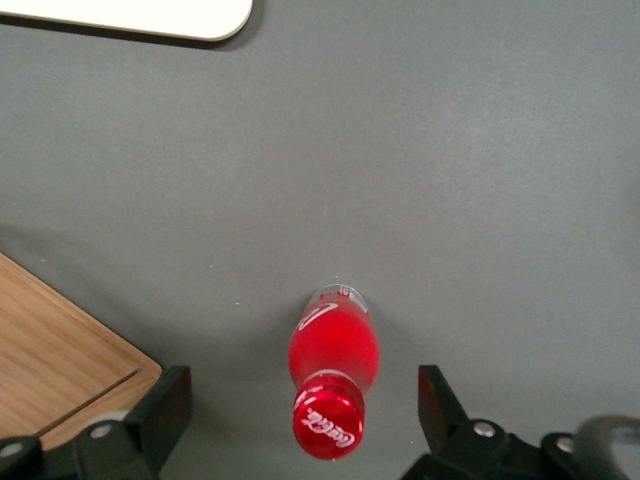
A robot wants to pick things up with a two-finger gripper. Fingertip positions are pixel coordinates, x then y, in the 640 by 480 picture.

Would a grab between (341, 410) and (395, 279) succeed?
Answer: No

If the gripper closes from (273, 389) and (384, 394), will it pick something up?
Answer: Yes

